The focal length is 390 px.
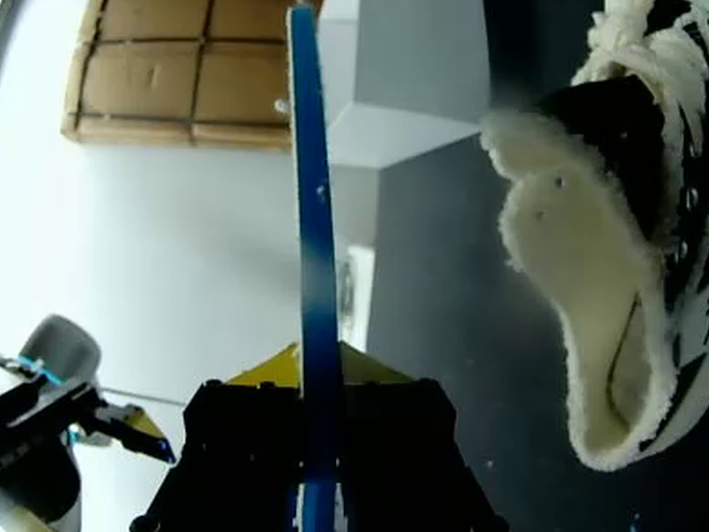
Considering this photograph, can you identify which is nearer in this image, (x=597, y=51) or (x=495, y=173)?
(x=597, y=51)

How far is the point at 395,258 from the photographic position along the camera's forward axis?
61.5cm

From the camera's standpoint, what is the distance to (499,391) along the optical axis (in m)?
0.316

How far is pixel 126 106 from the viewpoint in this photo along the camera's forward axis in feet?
3.971

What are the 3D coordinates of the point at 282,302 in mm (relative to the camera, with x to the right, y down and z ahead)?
(-290, 152, 1550)

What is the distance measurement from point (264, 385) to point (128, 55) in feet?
5.390

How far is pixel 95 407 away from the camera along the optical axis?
20.4cm

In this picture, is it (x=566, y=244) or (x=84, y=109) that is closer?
(x=566, y=244)

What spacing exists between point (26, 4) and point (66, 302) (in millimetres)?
1614

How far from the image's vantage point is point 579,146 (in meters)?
0.085

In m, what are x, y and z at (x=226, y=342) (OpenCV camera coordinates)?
(-0.526, 0.331, 1.528)

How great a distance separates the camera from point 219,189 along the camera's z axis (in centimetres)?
143.2

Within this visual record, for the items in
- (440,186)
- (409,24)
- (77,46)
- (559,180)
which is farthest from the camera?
(77,46)

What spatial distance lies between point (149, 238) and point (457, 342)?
4.551 feet

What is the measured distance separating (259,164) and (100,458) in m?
1.663

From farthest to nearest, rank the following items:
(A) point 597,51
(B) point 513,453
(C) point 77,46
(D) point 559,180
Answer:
1. (C) point 77,46
2. (B) point 513,453
3. (A) point 597,51
4. (D) point 559,180

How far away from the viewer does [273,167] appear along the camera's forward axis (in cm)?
145.7

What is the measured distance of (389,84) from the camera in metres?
0.314

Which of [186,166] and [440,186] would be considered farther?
[186,166]

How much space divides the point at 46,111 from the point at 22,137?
18.0 cm

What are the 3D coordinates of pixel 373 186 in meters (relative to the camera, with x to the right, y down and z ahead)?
(0.079, -0.322, 1.531)

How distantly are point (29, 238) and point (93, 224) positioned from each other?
1.248ft

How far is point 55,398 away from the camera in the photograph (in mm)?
189
